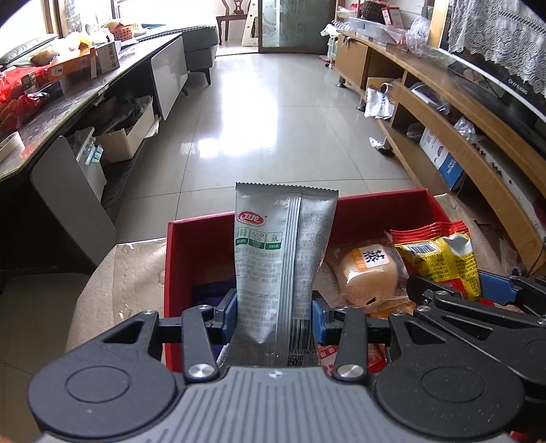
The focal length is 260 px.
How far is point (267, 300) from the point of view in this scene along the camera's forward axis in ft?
0.43

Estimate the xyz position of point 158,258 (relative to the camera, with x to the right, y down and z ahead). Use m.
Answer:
(-0.131, 0.024, 0.263)

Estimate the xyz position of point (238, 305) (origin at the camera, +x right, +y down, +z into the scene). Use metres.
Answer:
(-0.020, 0.036, 0.131)

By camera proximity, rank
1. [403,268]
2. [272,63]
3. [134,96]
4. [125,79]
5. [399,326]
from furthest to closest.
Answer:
[272,63], [134,96], [125,79], [403,268], [399,326]

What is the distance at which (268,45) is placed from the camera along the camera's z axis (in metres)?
1.84

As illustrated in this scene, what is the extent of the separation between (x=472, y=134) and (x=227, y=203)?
0.64 meters

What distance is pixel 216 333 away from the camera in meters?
0.10

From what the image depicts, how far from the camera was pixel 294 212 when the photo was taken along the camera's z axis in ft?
0.50

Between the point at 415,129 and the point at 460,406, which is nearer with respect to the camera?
the point at 460,406

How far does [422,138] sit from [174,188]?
2.617ft

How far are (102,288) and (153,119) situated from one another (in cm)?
70.6

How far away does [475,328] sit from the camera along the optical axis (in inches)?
2.85

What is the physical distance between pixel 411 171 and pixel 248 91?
0.99 meters

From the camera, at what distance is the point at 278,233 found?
147mm

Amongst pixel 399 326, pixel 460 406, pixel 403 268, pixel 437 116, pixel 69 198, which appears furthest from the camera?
pixel 437 116

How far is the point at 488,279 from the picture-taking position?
0.411 ft

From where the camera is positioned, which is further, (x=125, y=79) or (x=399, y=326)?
(x=125, y=79)

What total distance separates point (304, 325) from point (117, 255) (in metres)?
0.25

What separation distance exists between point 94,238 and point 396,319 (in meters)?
0.49

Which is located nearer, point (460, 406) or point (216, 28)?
point (460, 406)

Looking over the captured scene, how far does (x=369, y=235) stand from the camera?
0.27 m

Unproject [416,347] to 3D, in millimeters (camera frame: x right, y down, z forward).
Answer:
(44, 35, 66)

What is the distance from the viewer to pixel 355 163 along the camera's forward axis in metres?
0.81
